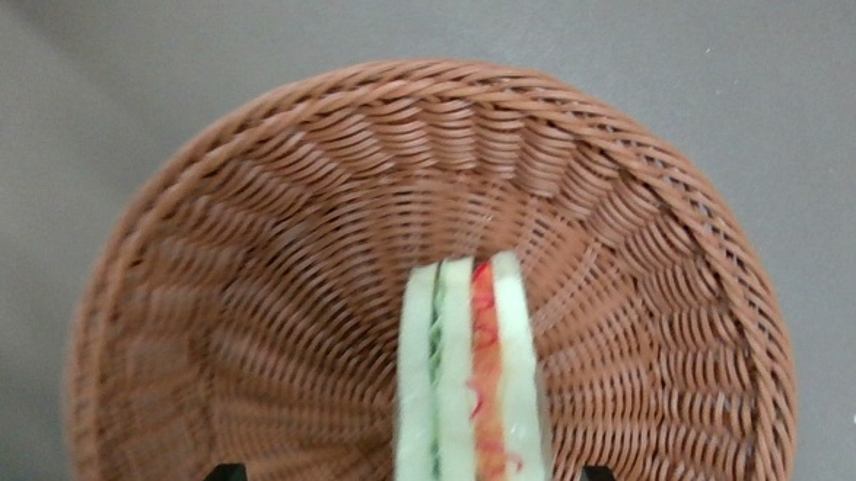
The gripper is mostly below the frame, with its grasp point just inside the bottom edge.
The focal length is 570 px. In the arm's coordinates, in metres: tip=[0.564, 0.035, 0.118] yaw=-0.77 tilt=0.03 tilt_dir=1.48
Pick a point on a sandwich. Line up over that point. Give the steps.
Sandwich: at (471, 446)
Spot straight below the gripper: (426, 430)
Offset right in the image ≈ 0.016 m
Offset up in the image ≈ -0.003 m
Image right, in the arm's axes = (cos(yaw), sin(yaw)) = (cos(-0.77), sin(-0.77)) = (0.718, -0.696)
Image up, in the arm's axes = (-sin(yaw), cos(yaw)) = (0.696, 0.718)
Move = offset right × image right + offset up × image up = 0.016 × (0.718, -0.696) + (-0.003) × (0.696, 0.718) = (0.009, -0.013) m
New position = tip + move = (0.564, 0.035) + (0.009, -0.013) = (0.573, 0.022) m
Length of the move = √(0.009² + (-0.013)²) = 0.016 m
Lined up to begin with (within 0.02 m)? 0.016 < 0.02, so yes
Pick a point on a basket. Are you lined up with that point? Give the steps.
Basket: at (283, 228)
Spot straight below the gripper: (426, 430)
Offset right in the image ≈ -0.068 m
Offset up in the image ≈ 0.068 m
Image right, in the arm's axes = (cos(yaw), sin(yaw)) = (cos(-0.77), sin(-0.77)) = (0.718, -0.696)
Image up, in the arm's axes = (-sin(yaw), cos(yaw)) = (0.696, 0.718)
Move = offset right × image right + offset up × image up = -0.068 × (0.718, -0.696) + 0.068 × (0.696, 0.718) = (-0.001, 0.096) m
New position = tip + move = (0.564, 0.035) + (-0.001, 0.096) = (0.563, 0.131) m
Length of the move = √((-0.001)² + 0.096²) = 0.096 m
Lined up (within 0.02 m)? 0.096 ≥ 0.02, so no
